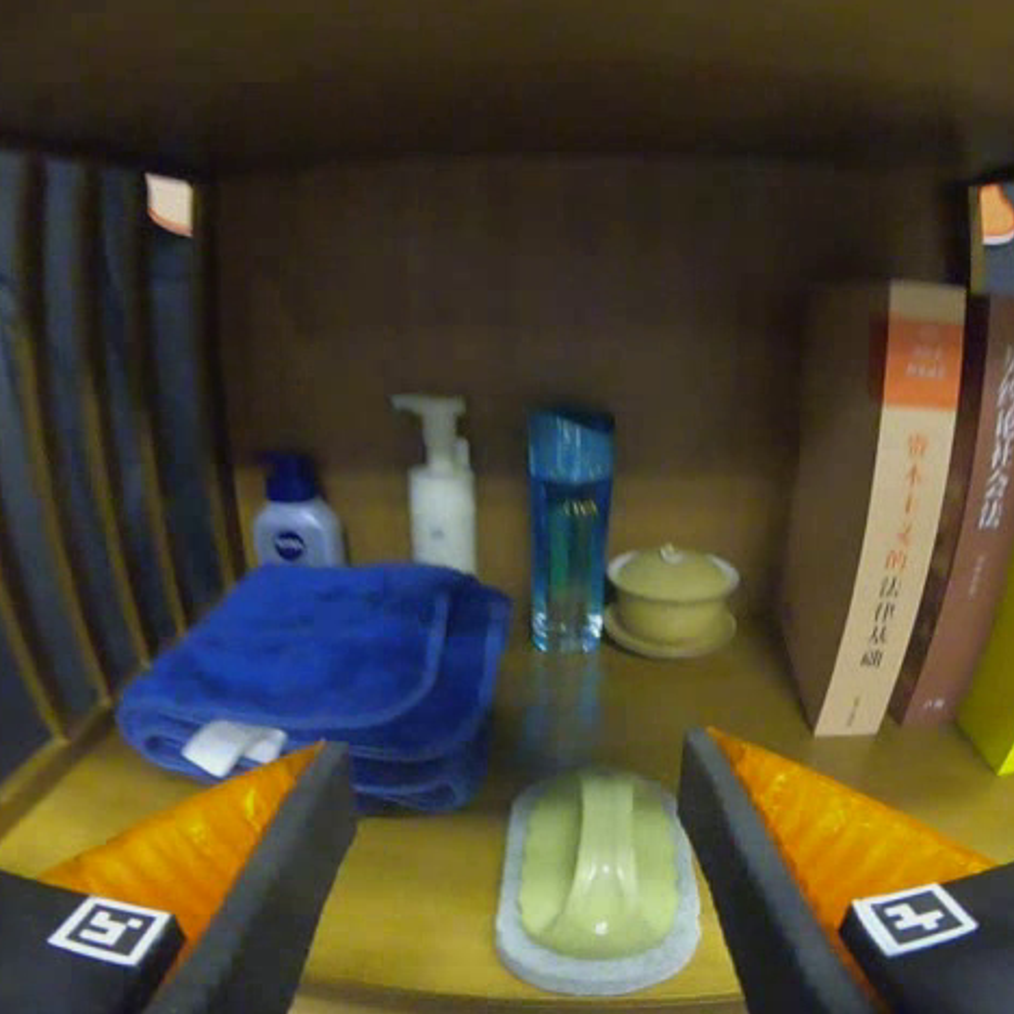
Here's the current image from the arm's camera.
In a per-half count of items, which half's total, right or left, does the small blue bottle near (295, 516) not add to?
Right.

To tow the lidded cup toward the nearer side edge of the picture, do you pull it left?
No.

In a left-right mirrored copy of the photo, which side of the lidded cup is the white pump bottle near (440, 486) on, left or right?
Right.

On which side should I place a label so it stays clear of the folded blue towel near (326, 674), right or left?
Right.

